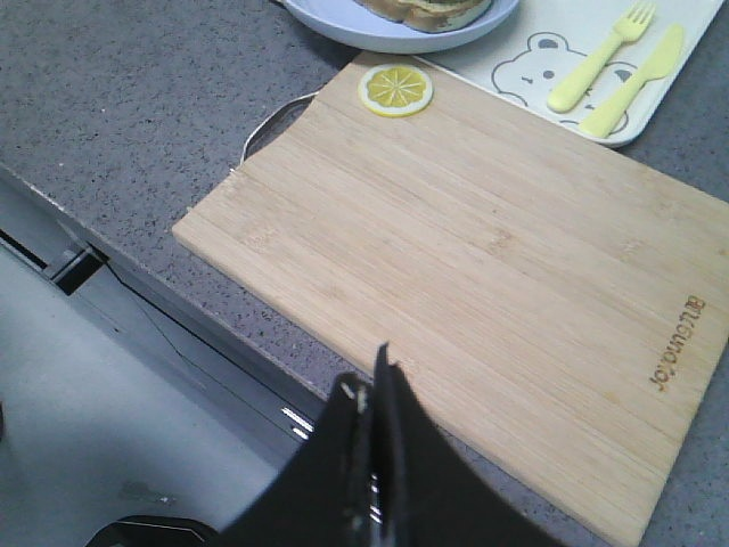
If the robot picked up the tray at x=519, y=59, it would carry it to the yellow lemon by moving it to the left in the frame.
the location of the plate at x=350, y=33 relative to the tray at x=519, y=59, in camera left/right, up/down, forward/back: 14.4 centimetres to the left, 0.5 centimetres up and 4.4 centimetres back
